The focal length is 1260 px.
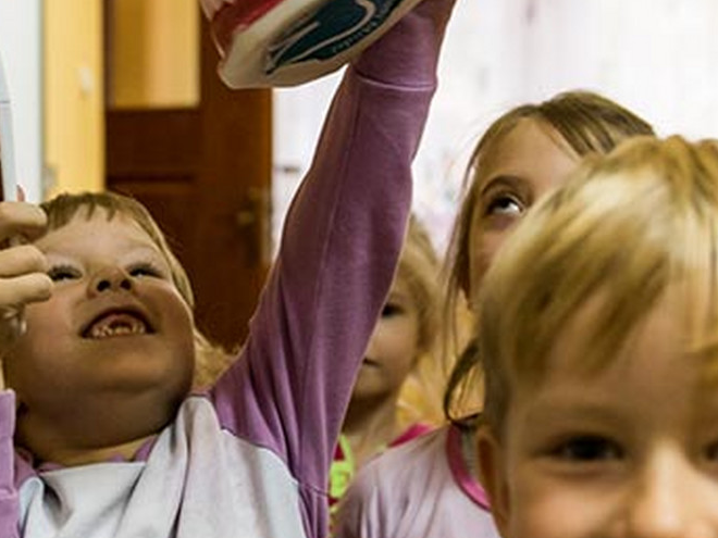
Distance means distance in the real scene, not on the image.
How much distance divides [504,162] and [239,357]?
0.81 feet

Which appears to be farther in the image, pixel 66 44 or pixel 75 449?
pixel 66 44

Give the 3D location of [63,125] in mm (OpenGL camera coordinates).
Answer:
(-679, 331, -2853)

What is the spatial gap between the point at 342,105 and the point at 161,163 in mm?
2678

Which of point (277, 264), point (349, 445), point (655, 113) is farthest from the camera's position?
point (655, 113)

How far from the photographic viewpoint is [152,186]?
341 cm

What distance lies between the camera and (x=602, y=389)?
540 millimetres

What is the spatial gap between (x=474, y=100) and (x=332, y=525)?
255 cm

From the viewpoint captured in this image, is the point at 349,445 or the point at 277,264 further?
the point at 349,445

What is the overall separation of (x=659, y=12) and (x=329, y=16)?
9.48 ft

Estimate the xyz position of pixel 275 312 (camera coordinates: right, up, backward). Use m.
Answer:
(-0.05, -0.03, -0.80)

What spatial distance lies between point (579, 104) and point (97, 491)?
0.46 metres

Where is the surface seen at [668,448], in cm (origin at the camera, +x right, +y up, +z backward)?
(13, -7, -53)

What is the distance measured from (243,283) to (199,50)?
70 centimetres

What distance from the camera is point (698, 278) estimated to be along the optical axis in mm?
537

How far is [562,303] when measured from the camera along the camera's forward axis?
0.56 metres

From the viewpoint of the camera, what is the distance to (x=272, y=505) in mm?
761

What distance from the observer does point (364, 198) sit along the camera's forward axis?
0.77 metres

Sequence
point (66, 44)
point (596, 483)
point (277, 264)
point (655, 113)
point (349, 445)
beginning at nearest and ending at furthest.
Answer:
point (596, 483) < point (277, 264) < point (349, 445) < point (66, 44) < point (655, 113)

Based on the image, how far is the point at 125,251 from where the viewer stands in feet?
2.81

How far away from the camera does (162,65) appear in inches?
143

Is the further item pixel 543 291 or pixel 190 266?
pixel 190 266

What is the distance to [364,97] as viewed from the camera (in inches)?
29.5
